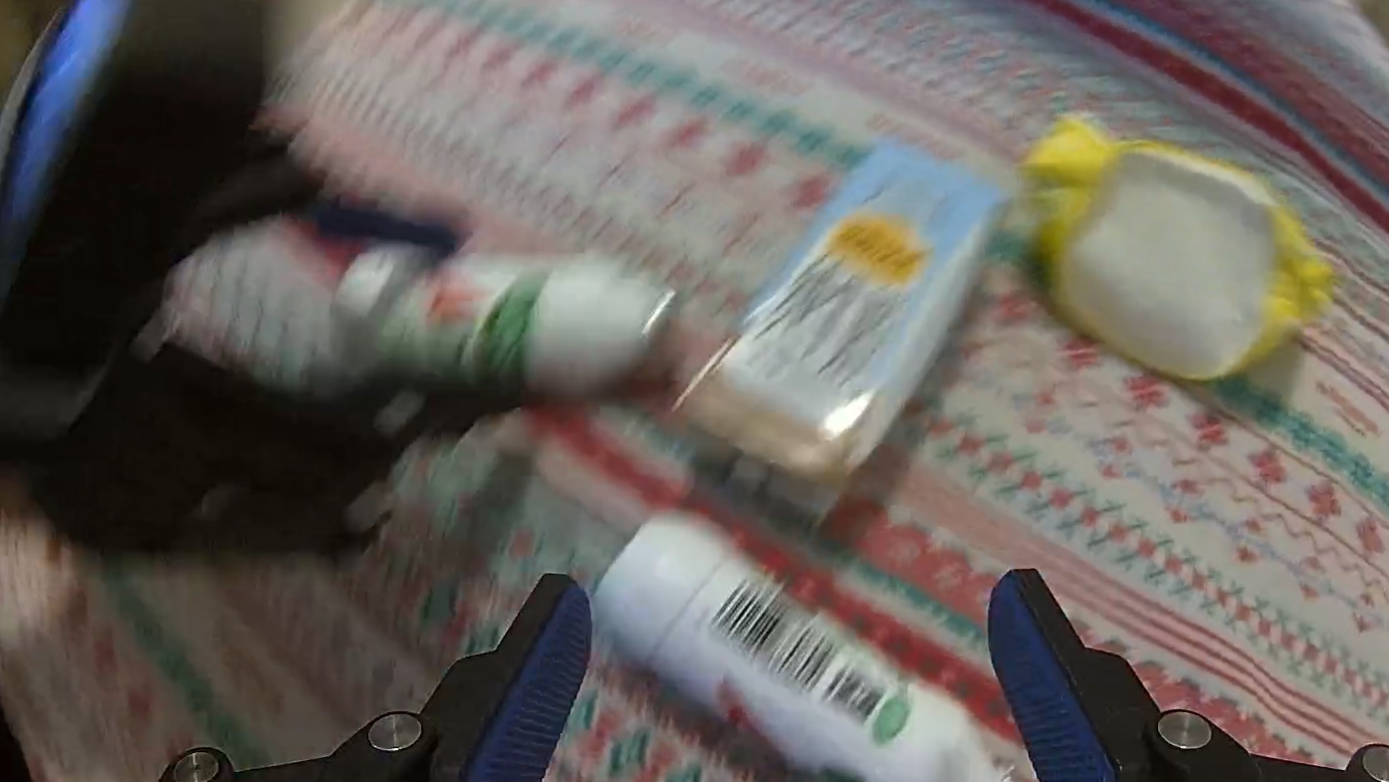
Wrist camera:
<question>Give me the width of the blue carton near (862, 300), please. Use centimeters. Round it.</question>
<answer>5</answer>
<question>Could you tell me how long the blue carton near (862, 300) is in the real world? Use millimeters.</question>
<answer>122</answer>
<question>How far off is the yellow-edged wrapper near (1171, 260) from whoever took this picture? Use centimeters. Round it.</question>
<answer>22</answer>
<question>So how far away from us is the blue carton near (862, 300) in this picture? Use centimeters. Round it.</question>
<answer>20</answer>
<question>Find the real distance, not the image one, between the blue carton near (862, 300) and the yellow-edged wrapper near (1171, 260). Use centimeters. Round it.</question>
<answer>11</answer>
